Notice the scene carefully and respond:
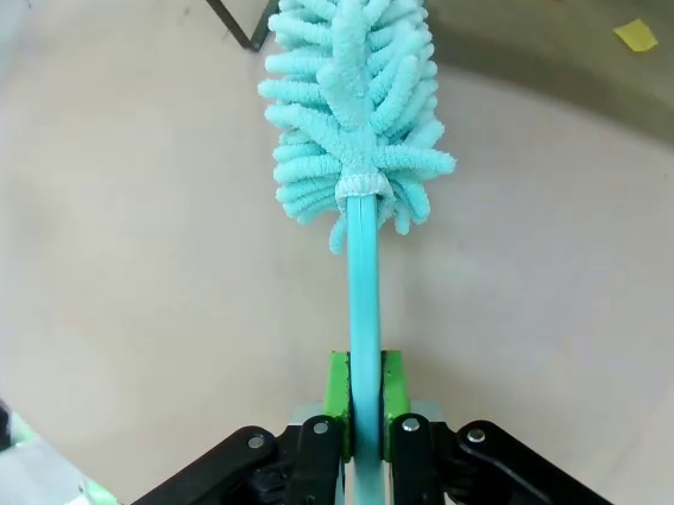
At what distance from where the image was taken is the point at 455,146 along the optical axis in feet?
0.874

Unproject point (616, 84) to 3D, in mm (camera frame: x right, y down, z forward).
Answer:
(200, -120, 245)

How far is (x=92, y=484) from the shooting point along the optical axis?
1.475ft

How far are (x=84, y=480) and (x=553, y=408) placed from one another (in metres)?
0.564

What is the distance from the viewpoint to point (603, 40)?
250 millimetres

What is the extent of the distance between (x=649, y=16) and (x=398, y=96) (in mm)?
303

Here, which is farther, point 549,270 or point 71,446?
point 71,446

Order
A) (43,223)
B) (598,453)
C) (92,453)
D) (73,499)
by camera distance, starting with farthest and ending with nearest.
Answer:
(73,499) → (43,223) → (92,453) → (598,453)

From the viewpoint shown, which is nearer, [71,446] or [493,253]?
[493,253]

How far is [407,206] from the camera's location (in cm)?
14.7

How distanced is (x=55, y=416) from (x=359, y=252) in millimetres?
367

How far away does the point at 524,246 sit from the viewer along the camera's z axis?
0.819ft

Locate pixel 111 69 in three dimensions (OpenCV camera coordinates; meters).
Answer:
(-0.216, -0.174, 0.345)

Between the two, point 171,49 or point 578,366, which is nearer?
point 578,366

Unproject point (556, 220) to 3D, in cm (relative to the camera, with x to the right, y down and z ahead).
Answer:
(13.9, -2.0, 24.7)

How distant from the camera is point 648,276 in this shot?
22.8 centimetres

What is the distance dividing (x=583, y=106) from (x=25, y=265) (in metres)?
0.499

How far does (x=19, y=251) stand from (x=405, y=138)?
40.8 centimetres

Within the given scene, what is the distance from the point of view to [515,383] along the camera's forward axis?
0.242 m

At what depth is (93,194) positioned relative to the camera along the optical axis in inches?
13.02

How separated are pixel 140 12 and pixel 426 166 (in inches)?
14.85

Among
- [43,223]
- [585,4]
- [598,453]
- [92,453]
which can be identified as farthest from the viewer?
[43,223]

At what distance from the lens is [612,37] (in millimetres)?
248
